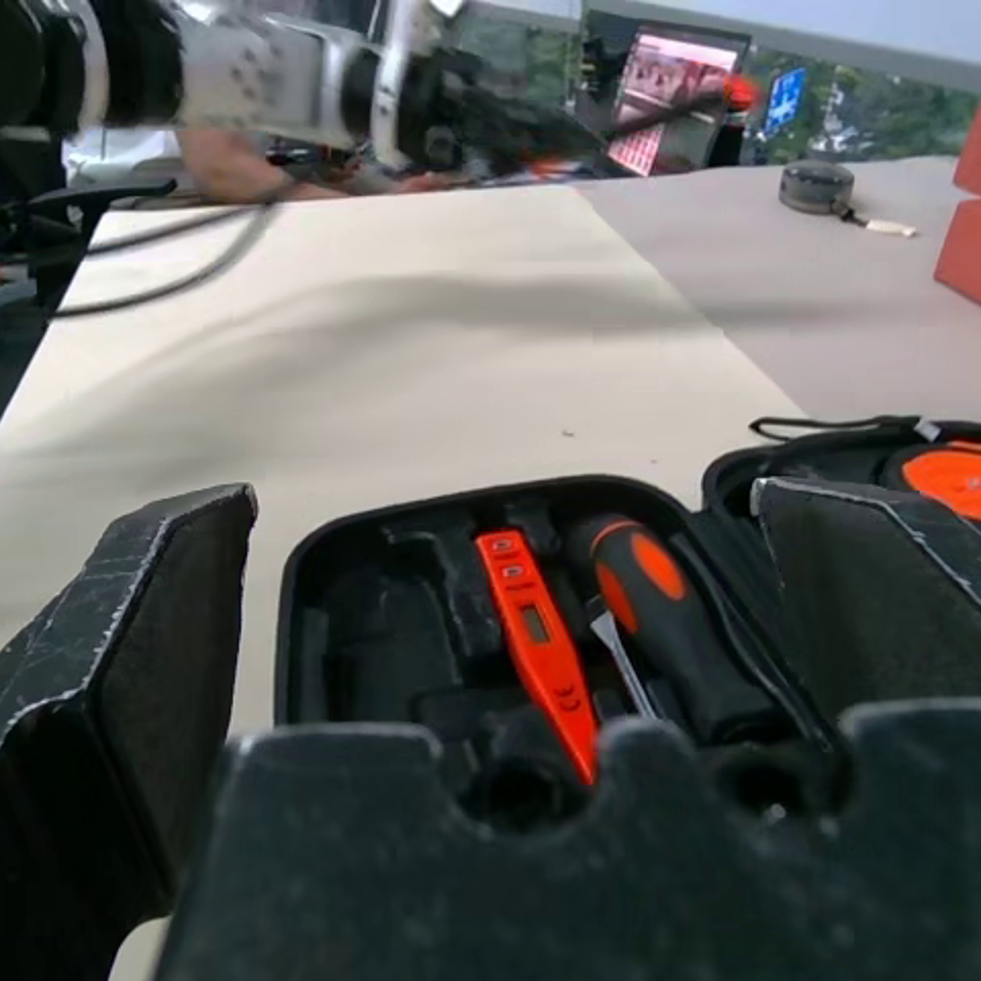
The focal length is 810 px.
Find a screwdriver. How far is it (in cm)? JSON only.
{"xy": [655, 603], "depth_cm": 24.7}
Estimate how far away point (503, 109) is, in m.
0.39
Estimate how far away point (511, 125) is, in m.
0.40
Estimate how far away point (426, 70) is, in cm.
38.9
